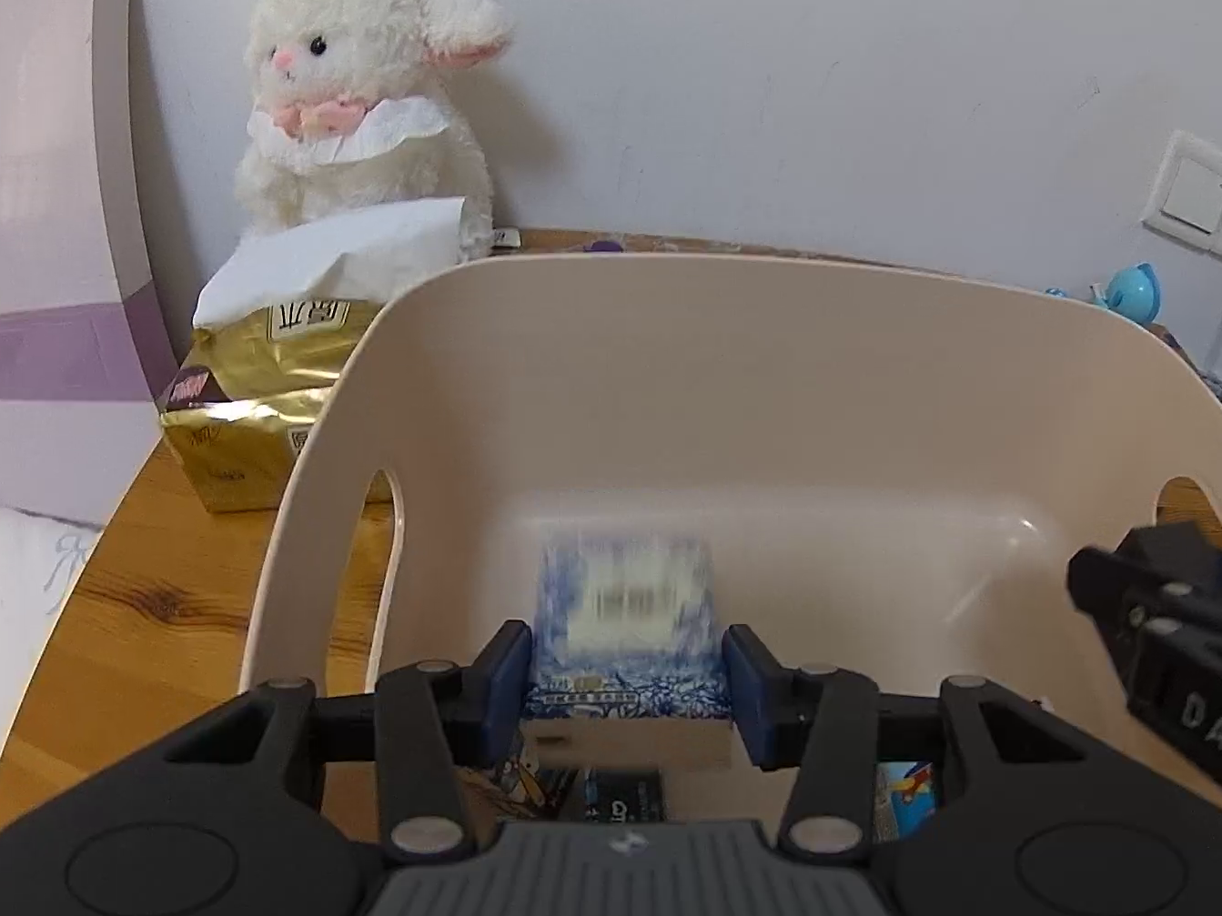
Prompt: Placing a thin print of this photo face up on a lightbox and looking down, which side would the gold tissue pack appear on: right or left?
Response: left

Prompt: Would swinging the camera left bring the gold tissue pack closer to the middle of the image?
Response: yes

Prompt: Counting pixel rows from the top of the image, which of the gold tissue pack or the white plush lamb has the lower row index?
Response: the white plush lamb

